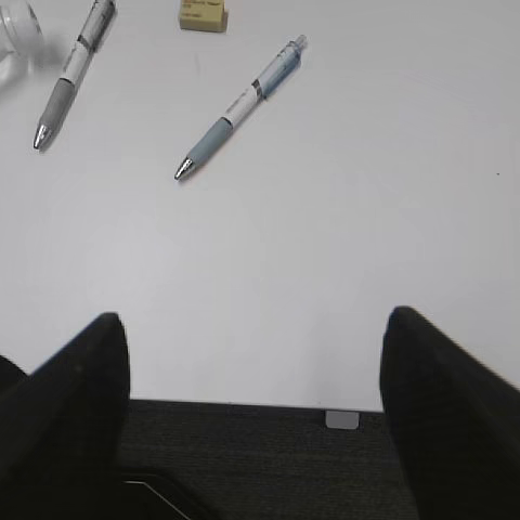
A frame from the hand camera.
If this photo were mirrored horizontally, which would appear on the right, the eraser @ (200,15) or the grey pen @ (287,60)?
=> the eraser
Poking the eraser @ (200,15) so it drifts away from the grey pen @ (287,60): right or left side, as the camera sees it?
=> right
